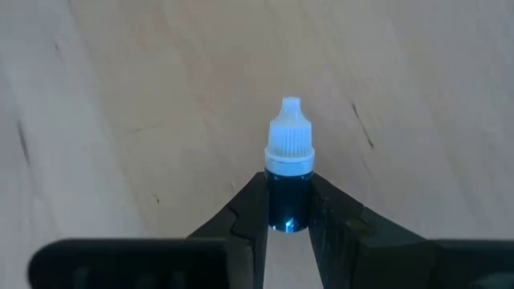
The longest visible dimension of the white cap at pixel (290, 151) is 3 cm.
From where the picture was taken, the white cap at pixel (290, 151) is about 9 cm away.
